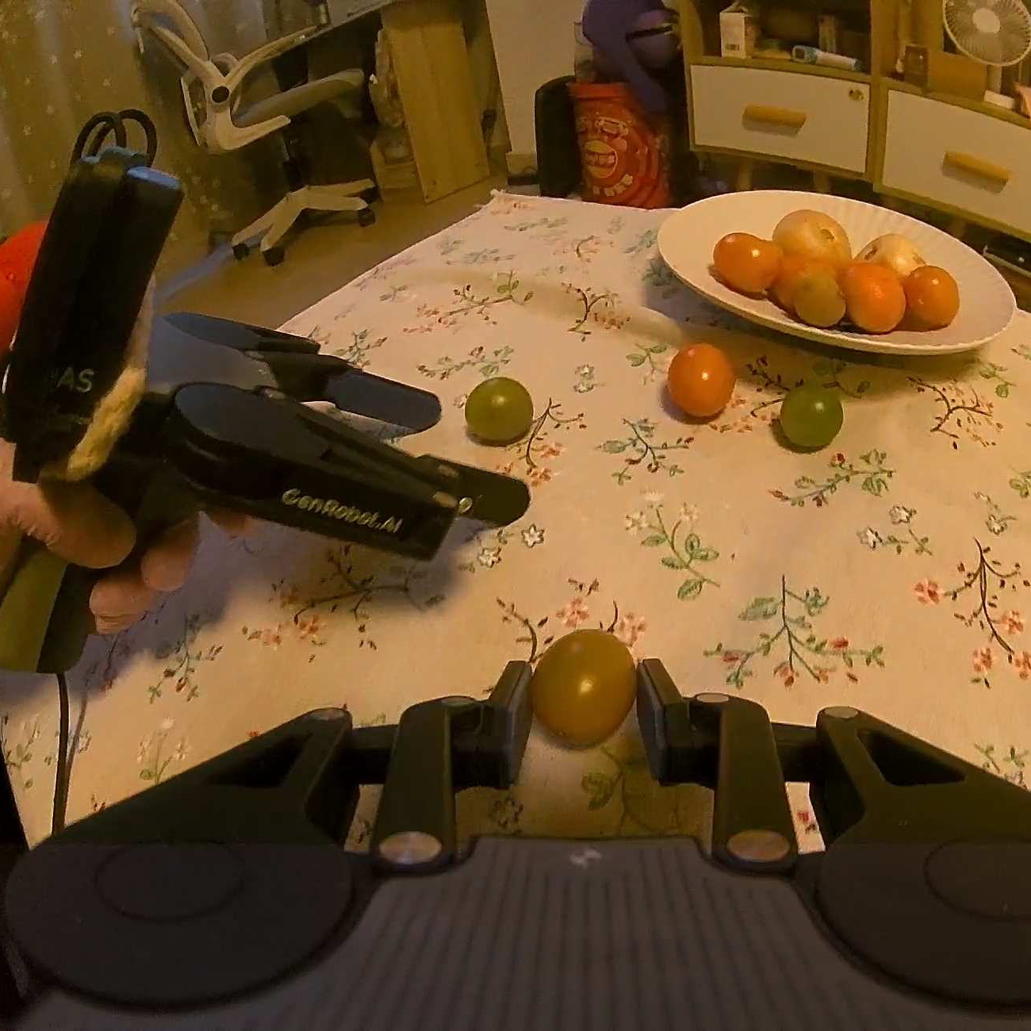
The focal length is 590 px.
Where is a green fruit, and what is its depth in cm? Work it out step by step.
Position in the image: (497, 409)
Opposite edges: (465, 410), (533, 410)
Apparent size = 533 − 465 = 68 px
Physical size ≈ 3.0 cm
Depth = focal length × physical size / apparent size = 590 × 3.0 / 68 = 26.0 cm
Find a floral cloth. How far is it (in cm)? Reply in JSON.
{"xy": [994, 567], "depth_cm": 18.0}
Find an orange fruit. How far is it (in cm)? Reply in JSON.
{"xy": [871, 288], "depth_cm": 25.2}
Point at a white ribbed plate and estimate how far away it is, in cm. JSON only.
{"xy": [687, 238], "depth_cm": 31.4}
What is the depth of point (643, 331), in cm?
29.9
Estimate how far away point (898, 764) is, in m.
0.075
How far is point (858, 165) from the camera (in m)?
0.843
